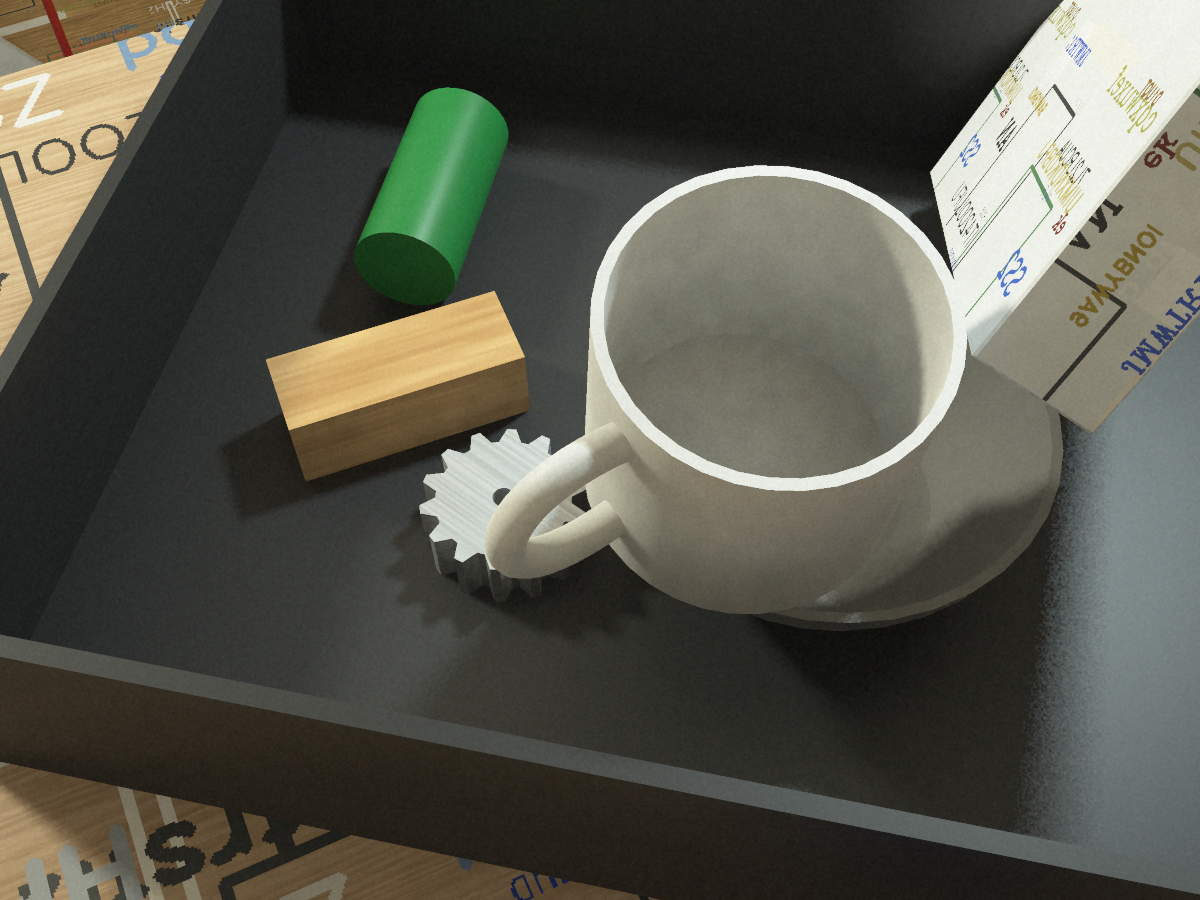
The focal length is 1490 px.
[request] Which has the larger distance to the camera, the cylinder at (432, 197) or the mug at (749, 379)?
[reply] The cylinder.
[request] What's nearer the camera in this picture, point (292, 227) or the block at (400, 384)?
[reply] The block at (400, 384).
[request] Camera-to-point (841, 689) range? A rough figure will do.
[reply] 42 centimetres.
